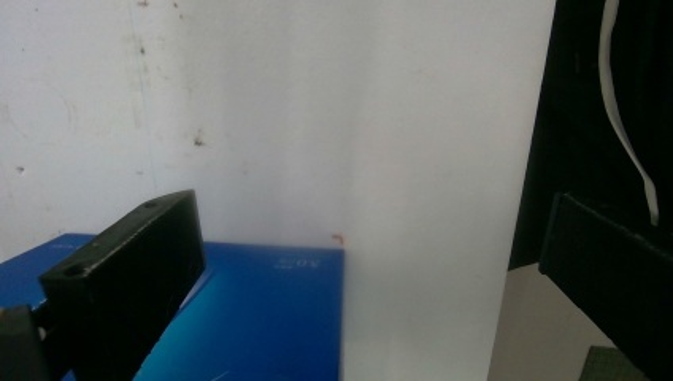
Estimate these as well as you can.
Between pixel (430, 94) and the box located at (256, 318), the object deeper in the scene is pixel (430, 94).
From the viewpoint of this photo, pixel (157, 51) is 25 cm away.
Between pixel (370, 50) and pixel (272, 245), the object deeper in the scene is pixel (272, 245).
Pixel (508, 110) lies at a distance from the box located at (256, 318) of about 23 cm.
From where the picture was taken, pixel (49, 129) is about 27 cm away.
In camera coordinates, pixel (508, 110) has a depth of 26 cm.
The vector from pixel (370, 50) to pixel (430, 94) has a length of 6 cm.
